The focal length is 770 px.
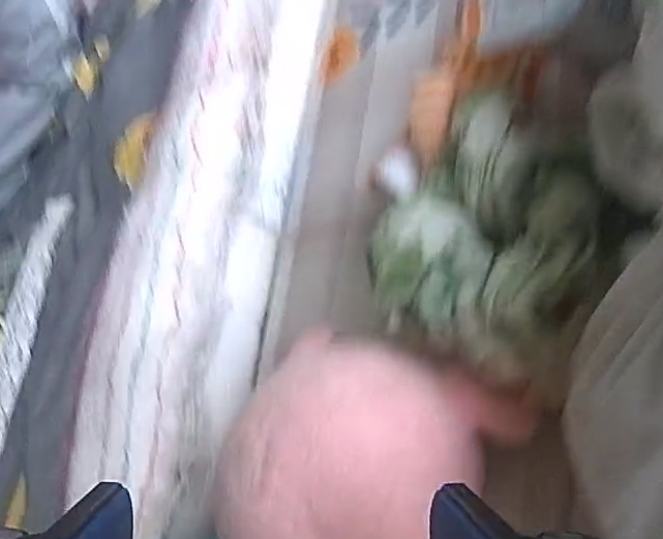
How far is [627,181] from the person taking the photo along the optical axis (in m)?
0.19

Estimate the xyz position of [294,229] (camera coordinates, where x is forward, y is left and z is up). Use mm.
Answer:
(392, 19, 21)

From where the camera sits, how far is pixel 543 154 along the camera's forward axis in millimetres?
238

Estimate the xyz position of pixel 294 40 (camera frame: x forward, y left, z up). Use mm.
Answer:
(438, 20, 133)

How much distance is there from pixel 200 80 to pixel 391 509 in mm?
277

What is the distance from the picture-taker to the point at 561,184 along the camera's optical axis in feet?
0.75

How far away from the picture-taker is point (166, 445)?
1.215 feet

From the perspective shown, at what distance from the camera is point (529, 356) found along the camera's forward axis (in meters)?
0.23

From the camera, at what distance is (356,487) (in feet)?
0.80

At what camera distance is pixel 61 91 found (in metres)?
0.89

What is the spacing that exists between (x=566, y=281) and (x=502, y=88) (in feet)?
0.25

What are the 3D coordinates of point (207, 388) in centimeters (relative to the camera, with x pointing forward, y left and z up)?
(38.3, 6.2, -5.9)

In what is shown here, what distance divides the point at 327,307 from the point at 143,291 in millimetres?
96

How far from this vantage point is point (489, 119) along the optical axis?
0.824 feet

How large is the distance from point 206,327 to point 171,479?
0.08 metres

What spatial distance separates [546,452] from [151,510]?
0.671 feet

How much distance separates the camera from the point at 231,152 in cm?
41.0

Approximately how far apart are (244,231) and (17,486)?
23.1 centimetres
